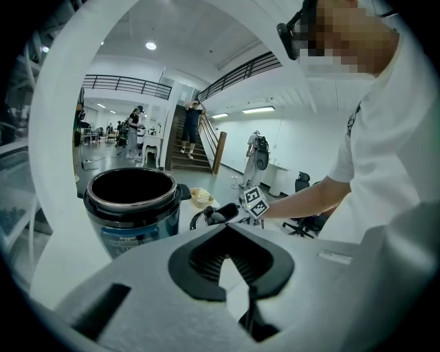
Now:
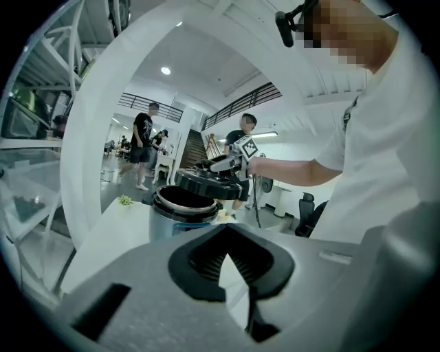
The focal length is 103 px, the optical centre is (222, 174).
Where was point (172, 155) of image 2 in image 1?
[160, 134]
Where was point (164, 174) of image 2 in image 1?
[154, 155]
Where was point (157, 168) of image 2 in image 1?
[145, 150]
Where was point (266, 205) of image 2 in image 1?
[261, 183]
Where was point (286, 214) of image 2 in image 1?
[281, 193]
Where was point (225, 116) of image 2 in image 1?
[218, 90]
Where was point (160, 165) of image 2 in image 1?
[147, 146]
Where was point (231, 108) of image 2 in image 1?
[224, 81]
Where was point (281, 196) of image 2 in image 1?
[276, 175]
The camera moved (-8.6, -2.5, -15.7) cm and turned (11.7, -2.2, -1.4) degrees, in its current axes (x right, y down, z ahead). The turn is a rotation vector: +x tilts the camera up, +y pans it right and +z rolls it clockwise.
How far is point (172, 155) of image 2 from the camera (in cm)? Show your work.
In image 1: (160, 134)
Lens distortion: too large to triangulate
Depth by eye ≈ 283.7 cm
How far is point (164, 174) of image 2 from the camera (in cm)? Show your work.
In image 1: (154, 155)
Lens distortion: too large to triangulate
Depth by eye ≈ 301.4 cm
